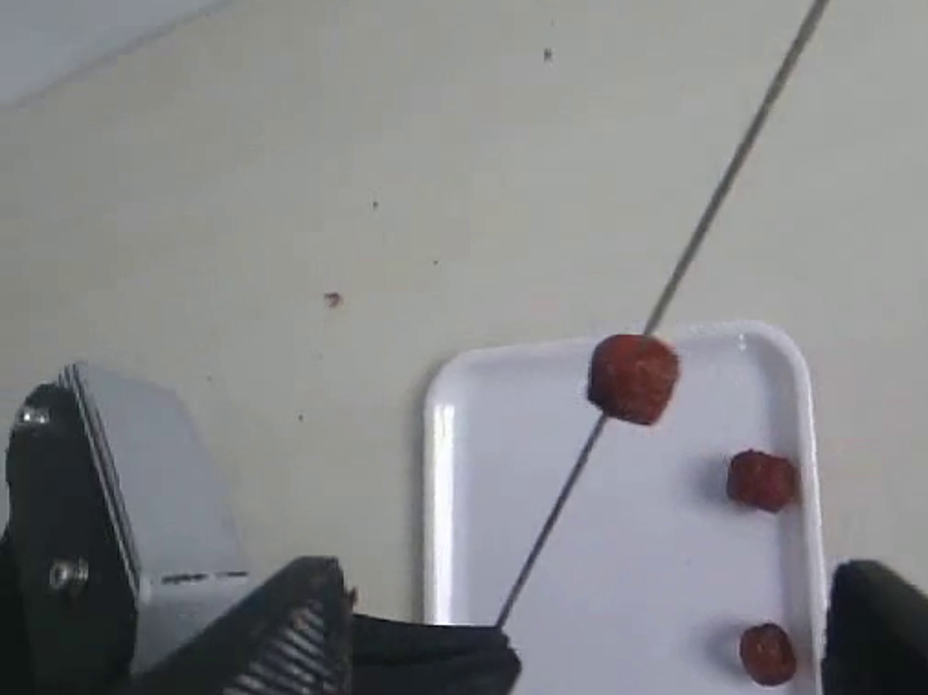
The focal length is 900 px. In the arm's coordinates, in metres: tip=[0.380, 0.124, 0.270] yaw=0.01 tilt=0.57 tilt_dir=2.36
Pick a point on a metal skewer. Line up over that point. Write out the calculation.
Metal skewer: pixel (691, 250)
Where the gripper would land: (852, 479)
Gap right in the picture ≈ -0.072 m
Gap up in the picture ≈ 0.103 m
Picture right, in the arm's axes = (cos(yaw), sin(yaw)) = (cos(0.01), sin(0.01)) = (1.000, 0.010)
Picture up, in the arm's axes = (-sin(yaw), cos(yaw)) = (-0.010, 1.000)
Move = gap right × picture right + gap up × picture up = -0.072 × (1.000, 0.010) + 0.103 × (-0.010, 1.000) = (-0.073, 0.102) m
New position = tip + move = (0.380, 0.124) + (-0.073, 0.102) = (0.307, 0.226) m
Distance to move = √((-0.073)² + 0.102²) = 0.125 m
Lined up already (within 0.02 m)? 0.125 ≥ 0.02, so no
